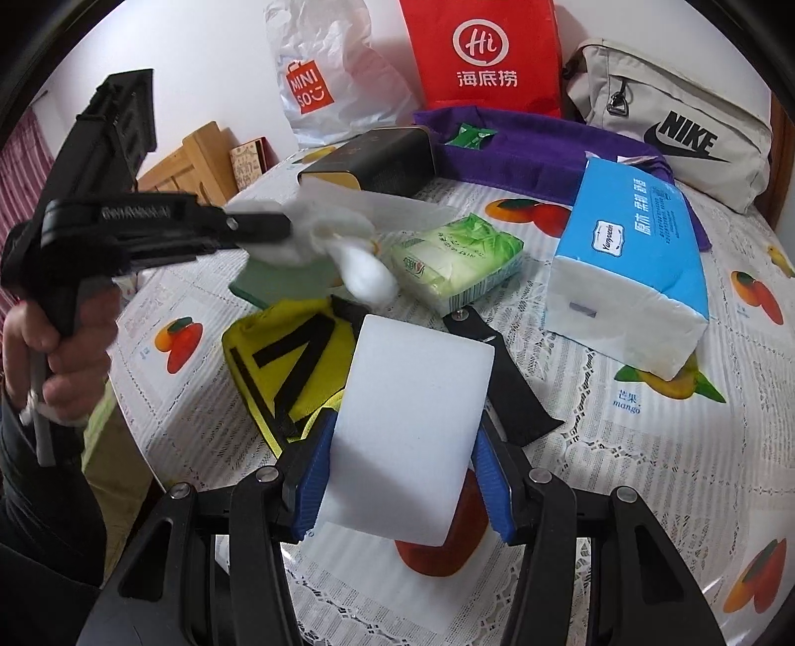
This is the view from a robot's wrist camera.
In this picture, the white rectangular foam block at pixel [415, 389] is positioned, with respect to the larger blue-and-white tissue pack, to the left.
Relative to the cloth at pixel [525, 164], the white rectangular foam block at pixel [415, 389] in camera depth is closer.
Vertical direction in the photo, the larger blue-and-white tissue pack to the white rectangular foam block at pixel [415, 389]: down.
Pushing the cloth at pixel [525, 164] to the larger blue-and-white tissue pack moves it, in depth from the camera, closer
In image terms, the vertical direction the cloth at pixel [525, 164] must move to reach the white rectangular foam block at pixel [415, 389] is down.
In order to be centred horizontally, the cloth at pixel [525, 164] would have to be shifted to the left.
